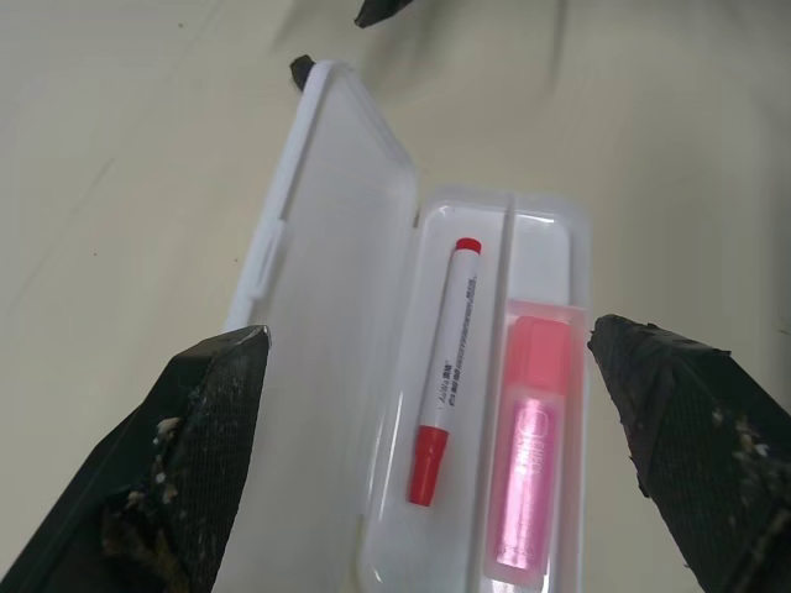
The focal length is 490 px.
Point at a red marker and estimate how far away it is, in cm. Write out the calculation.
Position in the image: (440, 389)
Opposite edges: (422, 505), (466, 238)
Size in the image = √((466 − 422)² + (505 − 238)²) = 271 px
Physical size ≈ 12.2 cm
Distance = focal length × physical size / size in the image = 490 × 12.2 / 271 = 22.1 cm
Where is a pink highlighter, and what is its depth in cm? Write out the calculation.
Position in the image: (525, 475)
Opposite edges: (496, 449), (560, 455)
Size in the image = √((560 − 496)² + (455 − 449)²) = 64 px
Physical size ≈ 2.6 cm
Distance = focal length × physical size / size in the image = 490 × 2.6 / 64 = 19.9 cm
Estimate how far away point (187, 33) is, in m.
0.348
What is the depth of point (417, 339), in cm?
22.6
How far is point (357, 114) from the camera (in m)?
0.187
